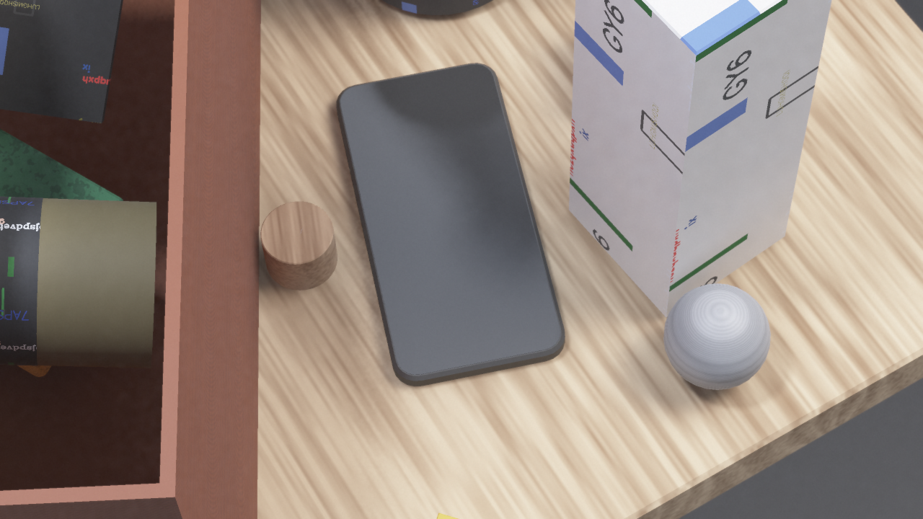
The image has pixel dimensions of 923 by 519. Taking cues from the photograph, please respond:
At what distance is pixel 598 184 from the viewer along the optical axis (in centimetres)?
89.6

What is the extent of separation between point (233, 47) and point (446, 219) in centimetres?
12.3

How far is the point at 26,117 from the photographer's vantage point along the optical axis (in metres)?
0.971

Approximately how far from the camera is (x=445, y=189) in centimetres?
94.0

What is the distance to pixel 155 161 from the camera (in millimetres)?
957

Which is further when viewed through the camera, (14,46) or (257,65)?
(257,65)

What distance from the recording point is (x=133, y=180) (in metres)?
0.953

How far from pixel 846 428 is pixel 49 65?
0.999 m

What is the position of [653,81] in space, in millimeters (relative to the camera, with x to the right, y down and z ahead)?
(69, -64, 794)

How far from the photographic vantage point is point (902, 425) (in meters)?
1.690

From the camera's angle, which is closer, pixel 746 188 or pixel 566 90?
pixel 746 188

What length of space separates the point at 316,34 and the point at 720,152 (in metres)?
0.241

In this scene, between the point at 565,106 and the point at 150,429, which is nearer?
the point at 150,429

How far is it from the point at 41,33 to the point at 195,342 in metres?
0.171

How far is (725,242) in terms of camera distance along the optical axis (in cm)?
89.5

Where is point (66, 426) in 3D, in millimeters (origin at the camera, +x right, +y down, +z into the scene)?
(-160, 68, 894)

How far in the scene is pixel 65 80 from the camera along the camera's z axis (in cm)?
82.4
